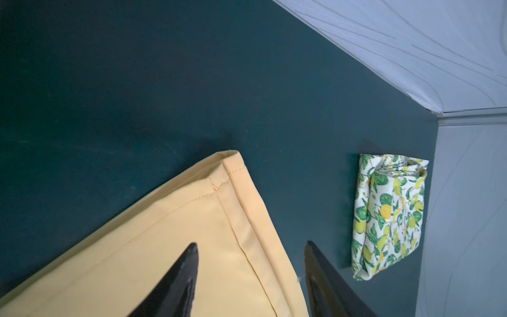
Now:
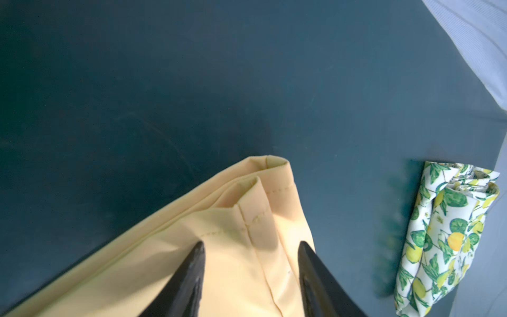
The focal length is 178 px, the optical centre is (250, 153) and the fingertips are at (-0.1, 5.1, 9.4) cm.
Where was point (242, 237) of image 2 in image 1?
[214, 198]
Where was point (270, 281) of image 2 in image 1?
[234, 229]
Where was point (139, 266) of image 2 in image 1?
[151, 218]
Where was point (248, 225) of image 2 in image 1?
[217, 190]
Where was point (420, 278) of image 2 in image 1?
[366, 245]
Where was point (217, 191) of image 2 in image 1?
[197, 173]
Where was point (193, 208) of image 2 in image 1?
[182, 184]
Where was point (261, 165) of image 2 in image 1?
[224, 156]
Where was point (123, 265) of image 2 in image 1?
[140, 218]
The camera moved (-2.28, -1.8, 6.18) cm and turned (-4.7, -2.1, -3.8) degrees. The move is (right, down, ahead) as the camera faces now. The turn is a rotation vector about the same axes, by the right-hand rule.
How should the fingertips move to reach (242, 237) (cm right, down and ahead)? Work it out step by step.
In image 1: (214, 198)
Lens distortion: small
Corrected for the turn = (214, 198) rotated by (4.7, 2.1, 3.8) degrees = (219, 180)
Disparity in y = 180 - 237 = -57 px
Pixels from centre = 180 - 153 = 27 px
Depth = (focal length · move down - pixels from centre · move ahead) / disparity = (178 · (-1.8) - 27 · 6.18) / (-57) = (-320.4 - 166.86) / (-57) = -487.26 / (-57) = 8.5 cm
Right of the camera ≈ -0.4 cm
Down from the camera ≈ 3.8 cm
Offset = (right, down, depth) - fingertips = (-0.4, 3.8, 8.5) - (-0.1, 5.1, 9.4) = (-0.3, -1.3, -0.9) cm
Between the fingers? maybe
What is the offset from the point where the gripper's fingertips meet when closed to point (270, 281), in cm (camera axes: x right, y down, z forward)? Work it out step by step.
In image 1: (234, 229)
Lens distortion: small
Corrected for the turn = (234, 229) rotated by (4.7, 2.1, 3.8) degrees = (237, 211)
Disparity in y = 211 - 281 = -70 px
Pixels from centre = 211 - 153 = 58 px
Depth = (focal length · move down - pixels from centre · move ahead) / disparity = (178 · (-1.8) - 58 · 6.18) / (-70) = (-320.4 - 358.44) / (-70) = -678.84 / (-70) = 9.7 cm
Right of the camera ≈ 1.1 cm
Down from the camera ≈ 6.5 cm
Offset = (right, down, depth) - fingertips = (1.1, 6.5, 9.7) - (-0.1, 5.1, 9.4) = (1.2, 1.4, 0.3) cm
Between the fingers? maybe
